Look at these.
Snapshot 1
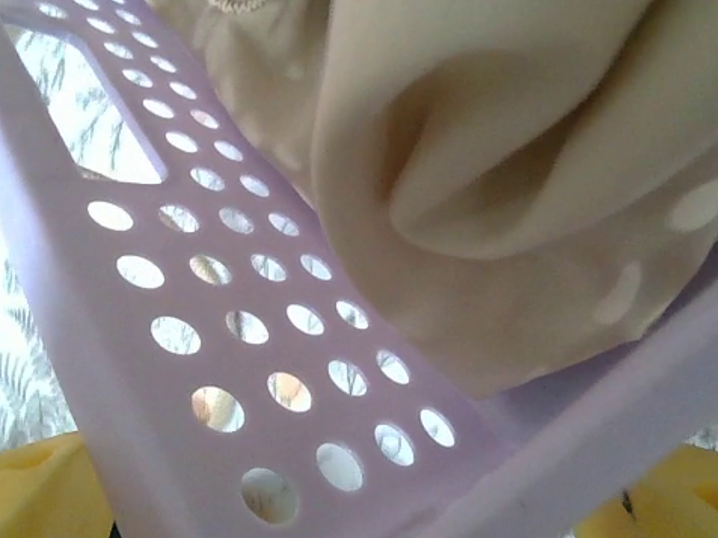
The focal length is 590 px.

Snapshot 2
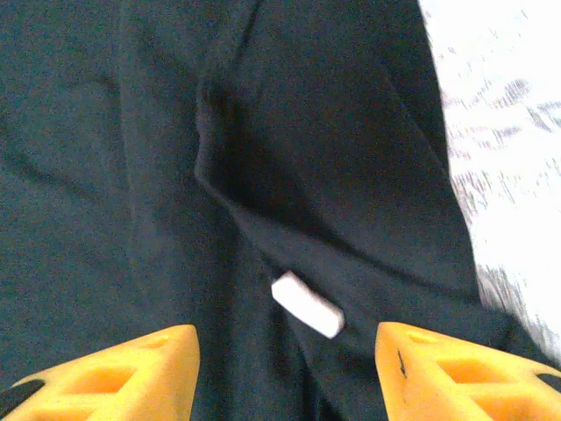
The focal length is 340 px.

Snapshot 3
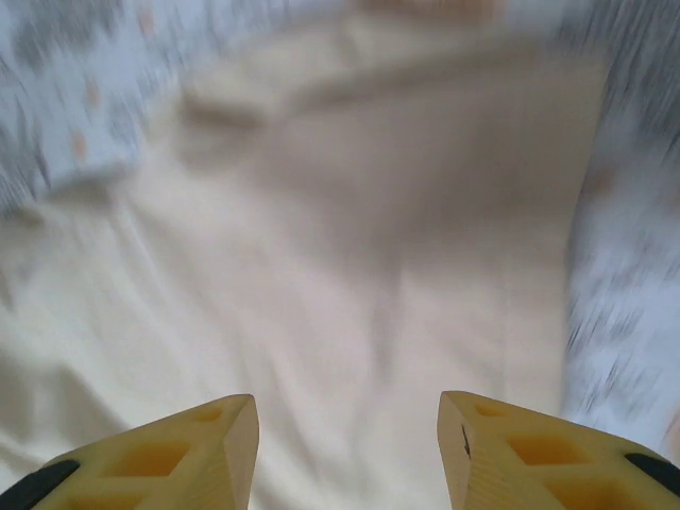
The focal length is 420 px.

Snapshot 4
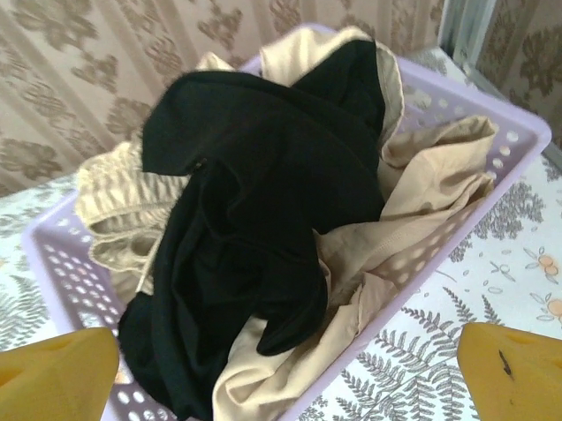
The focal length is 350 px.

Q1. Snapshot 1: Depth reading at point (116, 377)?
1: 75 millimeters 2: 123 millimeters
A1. 1: 75 millimeters

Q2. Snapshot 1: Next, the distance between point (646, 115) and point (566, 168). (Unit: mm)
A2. 11 millimeters

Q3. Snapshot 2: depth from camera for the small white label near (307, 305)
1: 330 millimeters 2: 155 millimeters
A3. 2: 155 millimeters

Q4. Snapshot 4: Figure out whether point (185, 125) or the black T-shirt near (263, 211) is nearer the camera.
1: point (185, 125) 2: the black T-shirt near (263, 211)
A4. 2: the black T-shirt near (263, 211)

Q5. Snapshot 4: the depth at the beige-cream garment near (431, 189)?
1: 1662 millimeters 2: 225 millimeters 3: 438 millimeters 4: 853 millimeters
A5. 2: 225 millimeters

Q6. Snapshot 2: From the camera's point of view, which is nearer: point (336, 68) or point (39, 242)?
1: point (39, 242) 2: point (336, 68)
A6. 2: point (336, 68)

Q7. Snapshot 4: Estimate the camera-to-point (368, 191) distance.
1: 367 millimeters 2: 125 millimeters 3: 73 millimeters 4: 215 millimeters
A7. 4: 215 millimeters

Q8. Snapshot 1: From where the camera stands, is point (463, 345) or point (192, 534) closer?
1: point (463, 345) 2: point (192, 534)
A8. 2: point (192, 534)

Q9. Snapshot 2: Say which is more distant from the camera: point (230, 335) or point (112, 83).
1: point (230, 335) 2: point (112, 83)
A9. 2: point (112, 83)

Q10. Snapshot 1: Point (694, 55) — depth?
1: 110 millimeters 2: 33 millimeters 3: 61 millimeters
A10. 3: 61 millimeters

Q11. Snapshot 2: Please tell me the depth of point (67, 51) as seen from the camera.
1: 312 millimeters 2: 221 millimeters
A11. 2: 221 millimeters

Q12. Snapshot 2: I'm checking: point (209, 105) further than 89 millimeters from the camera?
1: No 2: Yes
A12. 2: Yes

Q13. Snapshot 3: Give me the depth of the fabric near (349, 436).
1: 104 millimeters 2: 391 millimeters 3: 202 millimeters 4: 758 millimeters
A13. 3: 202 millimeters

